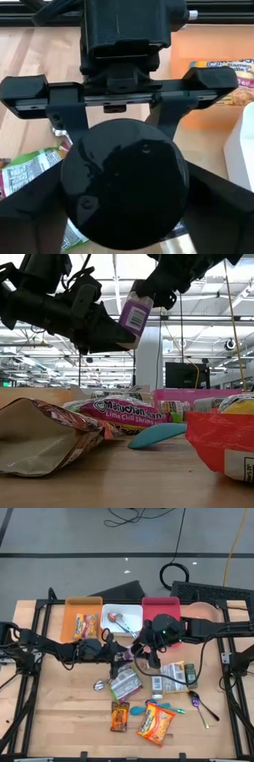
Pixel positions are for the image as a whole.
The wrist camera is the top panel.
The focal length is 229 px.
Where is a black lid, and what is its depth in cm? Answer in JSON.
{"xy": [123, 180], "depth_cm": 7.7}
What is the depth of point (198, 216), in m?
0.081
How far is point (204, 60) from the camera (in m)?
0.435
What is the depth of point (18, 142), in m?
0.363
